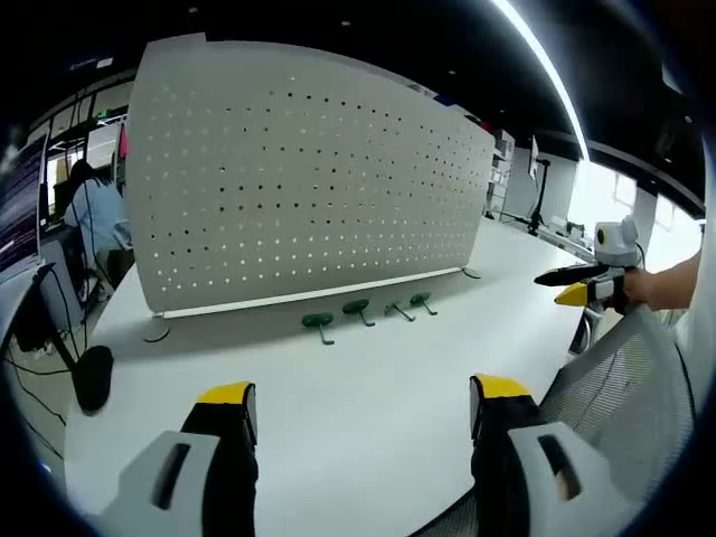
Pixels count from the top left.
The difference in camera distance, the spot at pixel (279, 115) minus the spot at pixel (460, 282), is -28.9cm.
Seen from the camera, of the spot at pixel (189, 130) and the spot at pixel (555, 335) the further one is the spot at pixel (555, 335).
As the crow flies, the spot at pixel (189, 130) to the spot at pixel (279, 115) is 11.8cm.
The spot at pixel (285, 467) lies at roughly 14.2cm from the camera.
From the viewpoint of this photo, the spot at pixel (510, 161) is 380.7cm away.
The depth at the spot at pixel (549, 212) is 384.9cm.
